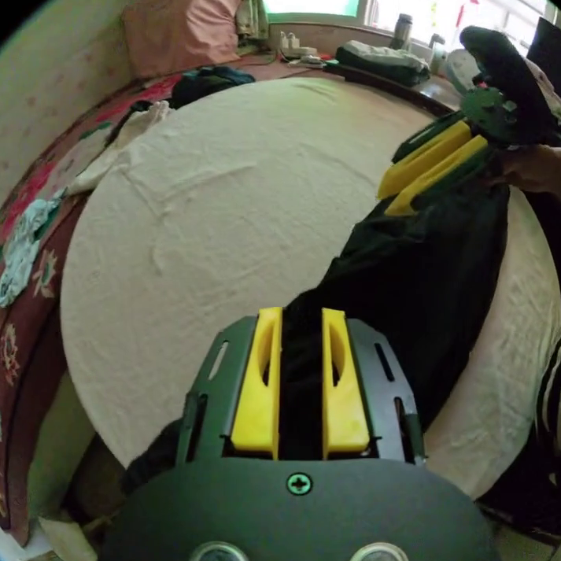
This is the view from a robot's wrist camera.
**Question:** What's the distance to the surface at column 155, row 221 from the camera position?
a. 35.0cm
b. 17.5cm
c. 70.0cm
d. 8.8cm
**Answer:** a

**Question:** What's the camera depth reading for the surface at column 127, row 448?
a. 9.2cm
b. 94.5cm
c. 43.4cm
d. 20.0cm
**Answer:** d

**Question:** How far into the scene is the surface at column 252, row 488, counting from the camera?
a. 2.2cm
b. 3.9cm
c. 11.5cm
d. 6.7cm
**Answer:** b

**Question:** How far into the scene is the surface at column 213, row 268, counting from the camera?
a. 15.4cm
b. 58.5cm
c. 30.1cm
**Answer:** c

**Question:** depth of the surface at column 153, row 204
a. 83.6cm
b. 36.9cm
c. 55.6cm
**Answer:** b

